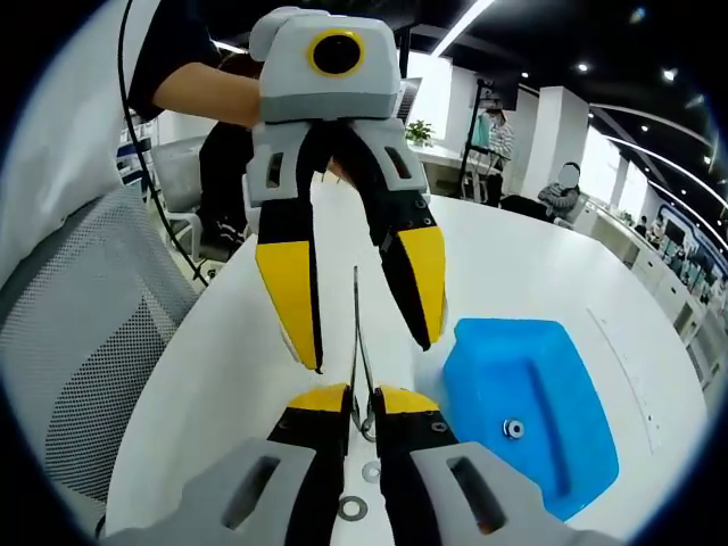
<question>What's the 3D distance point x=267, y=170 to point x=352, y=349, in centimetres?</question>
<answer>15.8cm</answer>
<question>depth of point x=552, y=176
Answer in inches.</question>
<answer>105.1in</answer>
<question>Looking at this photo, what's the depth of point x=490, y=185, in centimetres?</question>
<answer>198.1cm</answer>
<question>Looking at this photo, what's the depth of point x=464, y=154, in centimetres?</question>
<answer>150.1cm</answer>
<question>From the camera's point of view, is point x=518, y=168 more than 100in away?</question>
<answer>Yes</answer>
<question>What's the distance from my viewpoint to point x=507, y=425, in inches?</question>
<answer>5.4in</answer>
